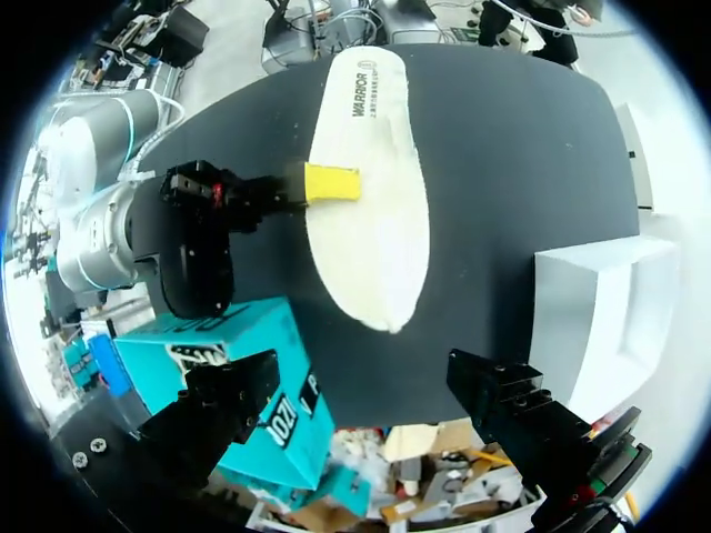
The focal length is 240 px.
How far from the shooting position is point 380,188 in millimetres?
152

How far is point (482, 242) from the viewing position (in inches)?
11.78

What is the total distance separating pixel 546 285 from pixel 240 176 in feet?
1.641

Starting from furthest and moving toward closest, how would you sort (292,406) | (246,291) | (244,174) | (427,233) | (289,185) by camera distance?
(246,291)
(244,174)
(292,406)
(427,233)
(289,185)

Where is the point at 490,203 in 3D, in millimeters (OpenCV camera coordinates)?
(181, -97, 286)

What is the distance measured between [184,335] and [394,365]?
0.313 m

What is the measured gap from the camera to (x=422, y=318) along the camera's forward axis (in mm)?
332

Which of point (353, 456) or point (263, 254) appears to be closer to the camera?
point (263, 254)

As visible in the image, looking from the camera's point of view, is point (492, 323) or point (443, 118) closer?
point (443, 118)

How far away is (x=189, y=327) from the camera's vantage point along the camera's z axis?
0.264 metres

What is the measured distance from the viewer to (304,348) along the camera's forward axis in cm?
36.5

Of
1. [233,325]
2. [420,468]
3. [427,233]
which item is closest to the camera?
[427,233]

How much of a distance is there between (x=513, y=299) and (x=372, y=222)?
11.26 inches

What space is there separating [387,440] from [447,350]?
42.40 inches

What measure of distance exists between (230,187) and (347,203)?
0.080 m

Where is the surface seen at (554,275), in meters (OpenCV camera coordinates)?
(0.265, 0.004, 0.242)

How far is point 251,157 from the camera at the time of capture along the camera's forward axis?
0.311 metres

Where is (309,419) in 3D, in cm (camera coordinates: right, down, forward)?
(-8.2, 22.8, 30.8)

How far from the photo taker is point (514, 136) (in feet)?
0.841

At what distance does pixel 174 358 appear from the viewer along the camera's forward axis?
0.229m

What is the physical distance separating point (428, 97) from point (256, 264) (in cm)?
36.8

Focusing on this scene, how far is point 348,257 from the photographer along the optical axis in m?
0.155

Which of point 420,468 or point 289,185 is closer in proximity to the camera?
point 289,185
